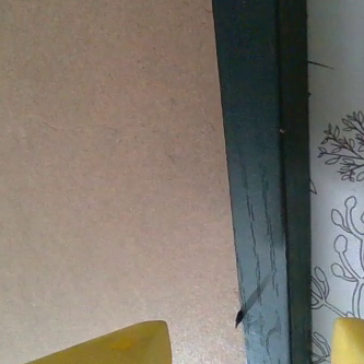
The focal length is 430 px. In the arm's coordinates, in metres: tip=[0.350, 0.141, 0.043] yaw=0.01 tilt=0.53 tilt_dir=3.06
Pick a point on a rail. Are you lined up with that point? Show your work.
Rail: pixel (259, 133)
Where the gripper would land: (298, 278)
Gap right in the picture ~ -0.010 m
Gap up in the picture ~ 0.039 m
Picture right, in the arm's axes = (cos(yaw), sin(yaw)) = (cos(0.01), sin(0.01)) = (1.000, 0.010)
Picture up, in the arm's axes = (-sin(yaw), cos(yaw)) = (-0.010, 1.000)
Move = gap right * picture right + gap up * picture up = -0.010 * (1.000, 0.010) + 0.039 * (-0.010, 1.000) = (-0.010, 0.039) m
New position = tip + move = (0.350, 0.141) + (-0.010, 0.039) = (0.340, 0.180) m
Distance to move = sqrt((-0.010)**2 + 0.039**2) = 0.040 m
Lined up (within 0.02 m)? 0.040 >= 0.02, so no
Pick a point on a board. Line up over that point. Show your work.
Board: pixel (58, 133)
Where the gripper would land: (298, 278)
Gap right in the picture ~ -0.094 m
Gap up in the picture ~ 0.026 m
Picture right, in the arm's axes = (cos(yaw), sin(yaw)) = (cos(0.01), sin(0.01)) = (1.000, 0.010)
Picture up, in the arm's axes = (-sin(yaw), cos(yaw)) = (-0.010, 1.000)
Move = gap right * picture right + gap up * picture up = -0.094 * (1.000, 0.010) + 0.026 * (-0.010, 1.000) = (-0.094, 0.025) m
New position = tip + move = (0.350, 0.141) + (-0.094, 0.025) = (0.256, 0.166) m
Distance to move = sqrt((-0.094)**2 + 0.025**2) = 0.097 m
Already lined up (within 0.02 m)? 0.097 >= 0.02, so no
